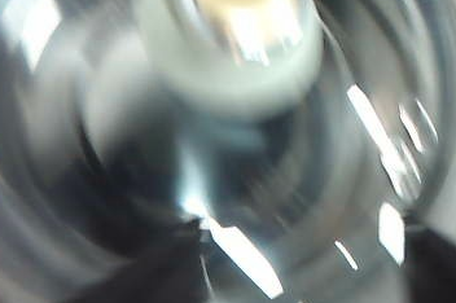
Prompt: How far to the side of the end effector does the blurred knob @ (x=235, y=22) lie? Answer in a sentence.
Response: For the fingers to line up with the blurred knob @ (x=235, y=22), the hand should shift 2.4 centimeters to the left.

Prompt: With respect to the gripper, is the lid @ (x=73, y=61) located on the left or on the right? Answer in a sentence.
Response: The lateral correction needed for the lid @ (x=73, y=61) is to the left.

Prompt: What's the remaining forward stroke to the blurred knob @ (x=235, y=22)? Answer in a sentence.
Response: In the pointing direction, the distance still to close between the jaws and the blurred knob @ (x=235, y=22) is 9.5 centimeters.

